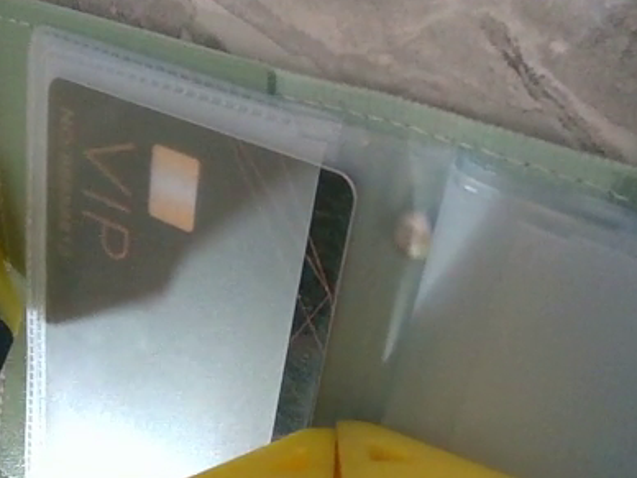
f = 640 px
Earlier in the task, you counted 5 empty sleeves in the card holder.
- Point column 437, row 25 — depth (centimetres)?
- 7.6 centimeters.
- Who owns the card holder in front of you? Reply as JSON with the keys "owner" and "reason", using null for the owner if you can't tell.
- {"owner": null, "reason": "The photo doesn't show who owns the card holder."}
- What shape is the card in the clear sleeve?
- Rectangular with rounded corners
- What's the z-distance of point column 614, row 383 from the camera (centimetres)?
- 7.7 centimeters.
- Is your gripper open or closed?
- Closed
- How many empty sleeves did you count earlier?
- 5 sleeves
